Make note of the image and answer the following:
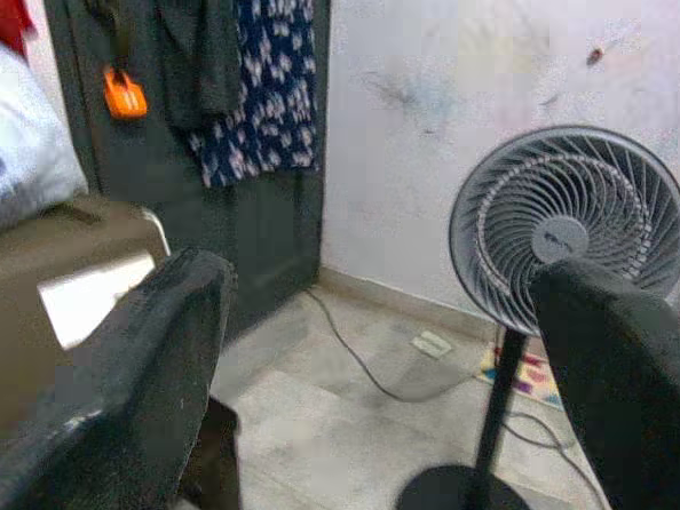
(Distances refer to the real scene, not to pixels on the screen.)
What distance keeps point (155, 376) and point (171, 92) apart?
102.7 cm

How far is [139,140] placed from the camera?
3.138 feet

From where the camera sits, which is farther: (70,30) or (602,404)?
(70,30)

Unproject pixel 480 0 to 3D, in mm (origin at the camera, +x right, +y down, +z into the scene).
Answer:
(357, -649, 1175)

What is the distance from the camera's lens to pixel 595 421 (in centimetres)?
7.9

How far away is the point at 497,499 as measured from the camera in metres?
0.958

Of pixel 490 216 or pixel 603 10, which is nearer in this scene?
pixel 490 216

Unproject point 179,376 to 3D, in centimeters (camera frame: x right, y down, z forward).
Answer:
(-2.4, 1.8, 7.1)

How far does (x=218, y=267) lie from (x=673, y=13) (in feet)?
4.194

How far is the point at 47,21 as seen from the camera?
0.767 metres

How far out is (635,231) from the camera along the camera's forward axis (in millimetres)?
527

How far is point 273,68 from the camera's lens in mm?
1160

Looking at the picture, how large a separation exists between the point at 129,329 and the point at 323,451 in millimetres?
1107

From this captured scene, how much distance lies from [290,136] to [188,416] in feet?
4.102

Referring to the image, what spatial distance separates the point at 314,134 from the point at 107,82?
0.567 m

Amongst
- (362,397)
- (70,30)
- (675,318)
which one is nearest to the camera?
(675,318)

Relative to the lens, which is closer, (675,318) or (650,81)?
(675,318)

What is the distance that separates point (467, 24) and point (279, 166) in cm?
62.2

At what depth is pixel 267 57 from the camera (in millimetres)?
1141

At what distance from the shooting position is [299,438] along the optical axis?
1107 mm

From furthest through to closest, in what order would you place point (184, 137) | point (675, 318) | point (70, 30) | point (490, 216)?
point (184, 137) > point (70, 30) > point (490, 216) > point (675, 318)

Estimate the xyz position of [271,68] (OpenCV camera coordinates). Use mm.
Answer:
(-170, -465, 1158)

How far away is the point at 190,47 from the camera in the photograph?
3.070 ft
